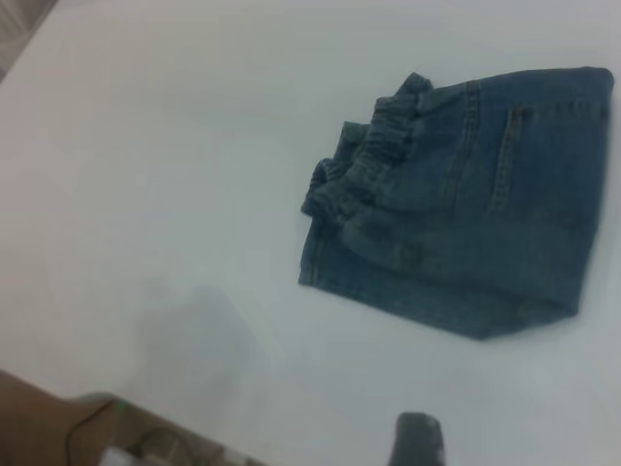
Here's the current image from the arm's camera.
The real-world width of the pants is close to 29.0 cm.
